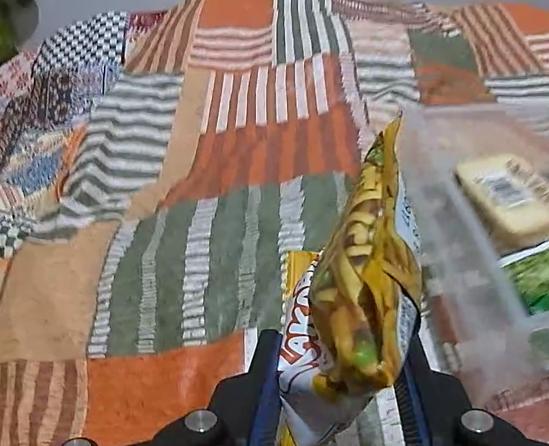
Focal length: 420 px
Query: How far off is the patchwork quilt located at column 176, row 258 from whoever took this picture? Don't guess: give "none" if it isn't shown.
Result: 27.5 centimeters
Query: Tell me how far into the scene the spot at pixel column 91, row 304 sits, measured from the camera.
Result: 27.1 centimeters
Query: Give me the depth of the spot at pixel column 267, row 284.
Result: 24.1 centimeters
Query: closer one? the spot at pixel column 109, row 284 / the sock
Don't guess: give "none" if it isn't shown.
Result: none
